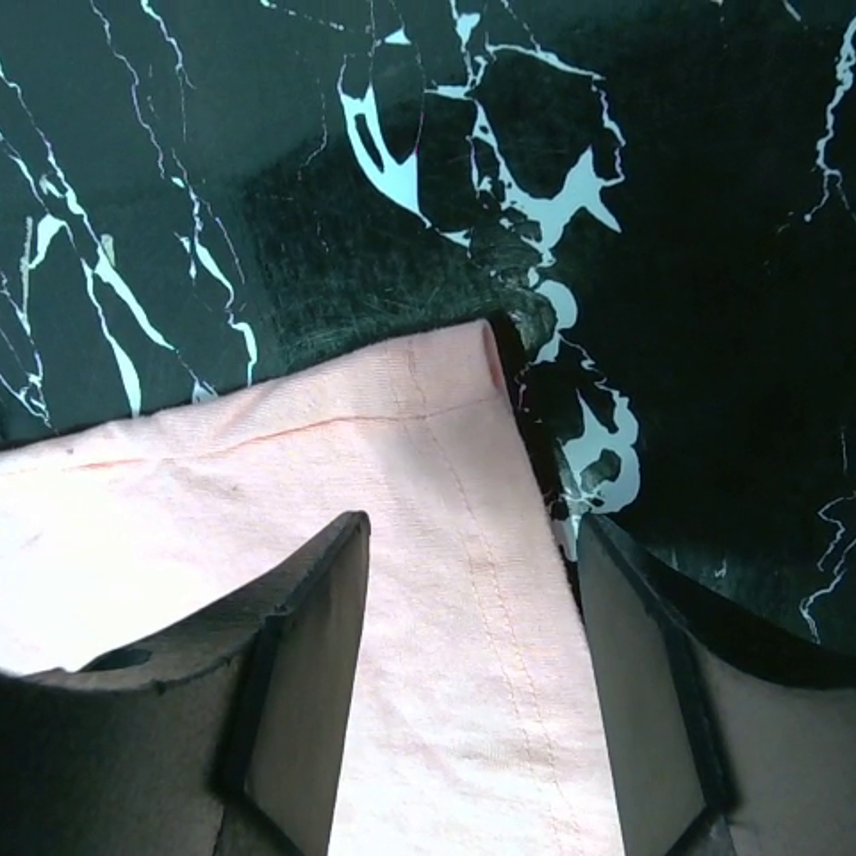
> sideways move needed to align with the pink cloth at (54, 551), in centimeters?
left by 14.6 cm
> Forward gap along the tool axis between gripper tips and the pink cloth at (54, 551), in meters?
0.043 m
